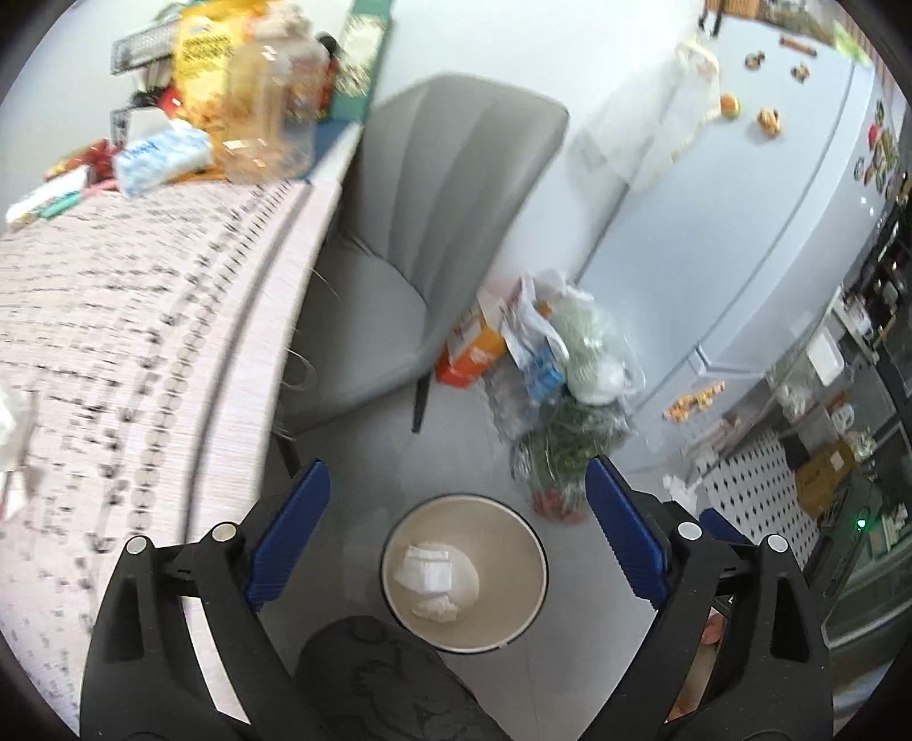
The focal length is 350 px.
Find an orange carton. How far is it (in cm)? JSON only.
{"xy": [473, 346], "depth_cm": 100.9}
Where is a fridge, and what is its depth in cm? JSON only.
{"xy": [713, 266], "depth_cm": 58.8}
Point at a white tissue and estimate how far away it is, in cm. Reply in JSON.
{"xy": [438, 608], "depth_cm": 53.9}
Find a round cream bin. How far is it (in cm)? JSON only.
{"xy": [499, 541], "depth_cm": 53.9}
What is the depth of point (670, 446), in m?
1.011
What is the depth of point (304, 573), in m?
0.679
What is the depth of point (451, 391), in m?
1.139
